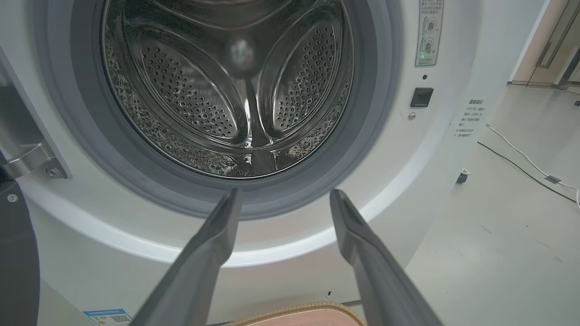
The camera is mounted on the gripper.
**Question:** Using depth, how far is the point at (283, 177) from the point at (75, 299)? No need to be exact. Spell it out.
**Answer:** Thirty-seven centimetres

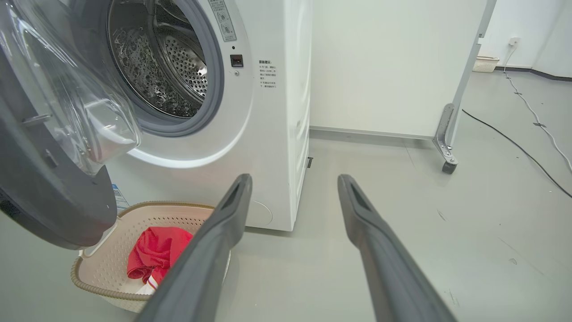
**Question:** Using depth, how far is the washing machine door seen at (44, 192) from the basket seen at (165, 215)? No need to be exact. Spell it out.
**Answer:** Thirty-seven centimetres

